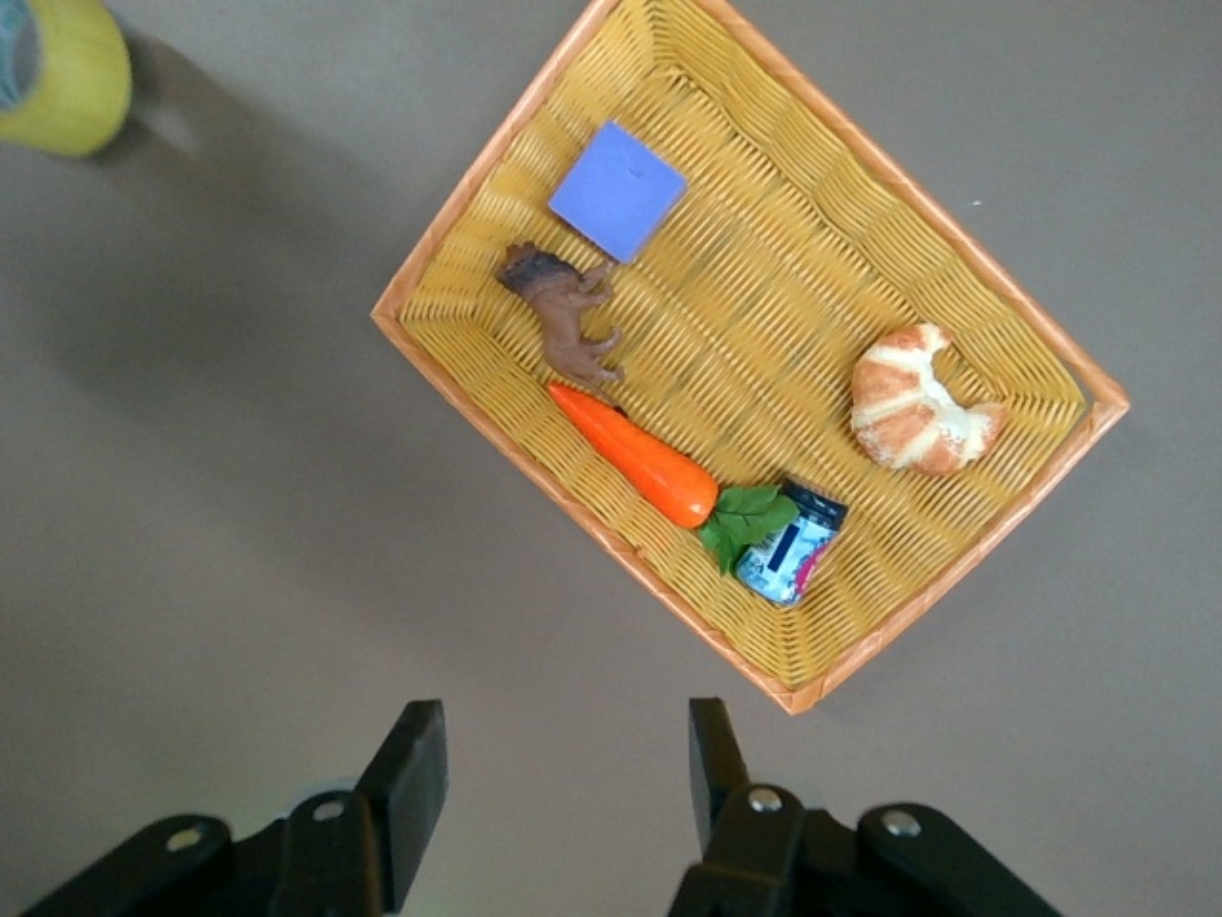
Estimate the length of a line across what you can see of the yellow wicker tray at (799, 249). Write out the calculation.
Real size ≈ 39.1 cm
Edges: (505, 123), (971, 566)
Size in pixels = √((971 − 505)² + (566 − 123)²) = 643 px
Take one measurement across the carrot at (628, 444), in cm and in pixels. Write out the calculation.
Real size ≈ 14.1 cm
Edges: (553, 382), (710, 513)
Size in pixels = √((710 − 553)² + (513 − 382)²) = 204 px
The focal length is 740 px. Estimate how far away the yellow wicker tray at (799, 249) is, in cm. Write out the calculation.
Distance from the camera = focal length × real size / size in pixels = 740 × 39.1 / 643 = 45.0 cm
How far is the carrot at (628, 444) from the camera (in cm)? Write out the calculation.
Distance from the camera = focal length × real size / size in pixels = 740 × 14.1 / 204 = 51.1 cm
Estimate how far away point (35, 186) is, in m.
0.559
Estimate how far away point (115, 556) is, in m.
0.606
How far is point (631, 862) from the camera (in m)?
0.594
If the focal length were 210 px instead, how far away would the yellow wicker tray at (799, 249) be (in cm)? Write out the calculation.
Distance from the camera = focal length × real size / size in pixels = 210 × 39.1 / 643 = 12.8 cm
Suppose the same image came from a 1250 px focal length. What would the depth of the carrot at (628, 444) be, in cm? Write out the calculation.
Distance from the camera = focal length × real size / size in pixels = 1250 × 14.1 / 204 = 86.4 cm
